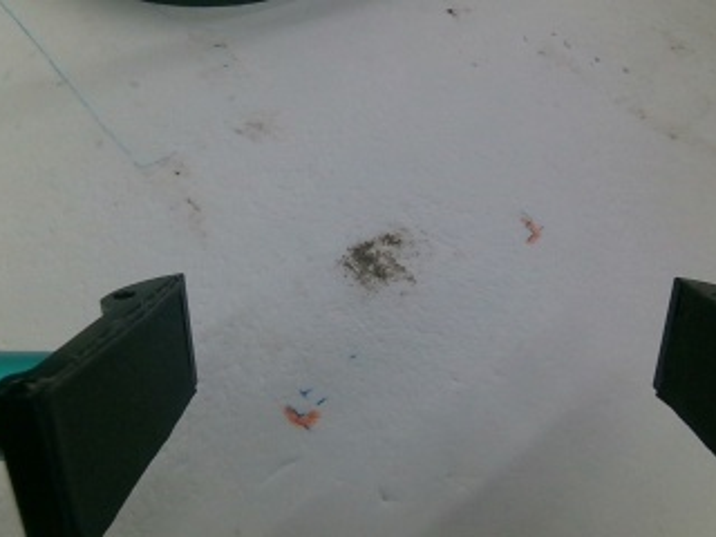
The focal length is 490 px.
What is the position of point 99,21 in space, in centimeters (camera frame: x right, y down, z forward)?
(-11.3, -10.8, 21.6)

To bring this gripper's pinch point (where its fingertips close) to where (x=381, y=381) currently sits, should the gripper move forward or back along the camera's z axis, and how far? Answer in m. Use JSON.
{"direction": "forward", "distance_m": 0.021}

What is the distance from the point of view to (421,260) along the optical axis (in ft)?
0.514

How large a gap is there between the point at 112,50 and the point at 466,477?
21.1 centimetres

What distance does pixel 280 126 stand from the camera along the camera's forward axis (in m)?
0.186

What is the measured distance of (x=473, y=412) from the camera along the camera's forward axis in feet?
0.429

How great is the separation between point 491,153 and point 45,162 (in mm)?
159

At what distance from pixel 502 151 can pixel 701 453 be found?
119mm

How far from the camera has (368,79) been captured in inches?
8.11

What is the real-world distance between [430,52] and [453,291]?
12.6 centimetres

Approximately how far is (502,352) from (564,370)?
19 mm

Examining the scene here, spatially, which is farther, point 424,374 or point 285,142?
point 285,142

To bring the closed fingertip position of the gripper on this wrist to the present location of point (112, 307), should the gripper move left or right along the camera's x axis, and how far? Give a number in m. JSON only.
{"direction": "left", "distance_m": 0.054}

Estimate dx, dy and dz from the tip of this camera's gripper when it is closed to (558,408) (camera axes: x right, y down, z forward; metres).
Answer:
(0.042, 0.031, 0.019)

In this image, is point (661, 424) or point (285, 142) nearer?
point (661, 424)

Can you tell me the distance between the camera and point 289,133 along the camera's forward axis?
7.27 inches

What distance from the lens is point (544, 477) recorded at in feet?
0.401

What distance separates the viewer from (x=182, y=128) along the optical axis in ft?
0.599

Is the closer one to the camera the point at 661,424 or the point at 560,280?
the point at 661,424

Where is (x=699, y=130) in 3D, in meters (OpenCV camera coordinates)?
(0.148, -0.060, 0.203)

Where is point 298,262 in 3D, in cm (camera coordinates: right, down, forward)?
(-1.8, -0.2, 15.3)

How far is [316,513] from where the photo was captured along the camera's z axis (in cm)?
11.5

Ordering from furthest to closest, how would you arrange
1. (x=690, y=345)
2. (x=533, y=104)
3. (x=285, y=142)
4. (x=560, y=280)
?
(x=533, y=104) > (x=285, y=142) > (x=560, y=280) > (x=690, y=345)

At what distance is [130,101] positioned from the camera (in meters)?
0.188

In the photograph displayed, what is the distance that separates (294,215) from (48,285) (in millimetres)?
75

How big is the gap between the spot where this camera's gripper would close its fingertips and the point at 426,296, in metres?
0.037

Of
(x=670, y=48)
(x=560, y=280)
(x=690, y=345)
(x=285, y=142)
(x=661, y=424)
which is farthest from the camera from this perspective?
(x=670, y=48)
